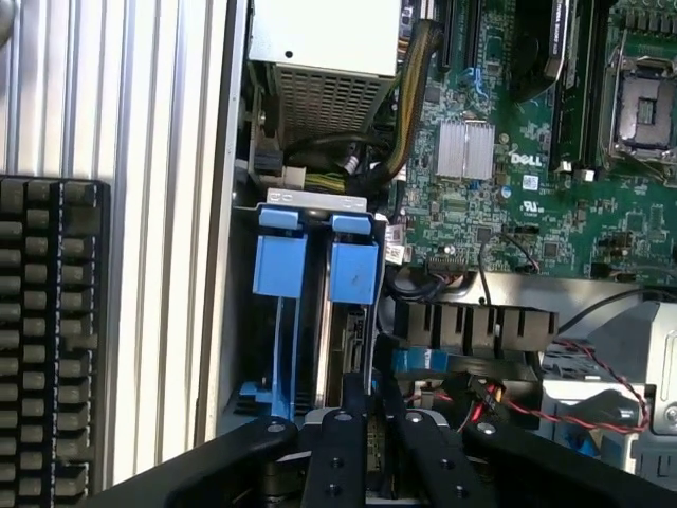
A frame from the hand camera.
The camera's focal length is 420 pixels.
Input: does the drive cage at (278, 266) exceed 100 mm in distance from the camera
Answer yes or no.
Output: Yes
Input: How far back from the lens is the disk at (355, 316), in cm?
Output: Roughly 19.6 cm
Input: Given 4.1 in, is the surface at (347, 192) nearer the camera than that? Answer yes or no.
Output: No
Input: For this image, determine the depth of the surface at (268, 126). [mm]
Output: Roughly 212 mm
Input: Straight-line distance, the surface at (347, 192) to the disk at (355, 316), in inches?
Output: Roughly 3.6 in
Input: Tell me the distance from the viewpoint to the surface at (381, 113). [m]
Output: Roughly 0.321 m
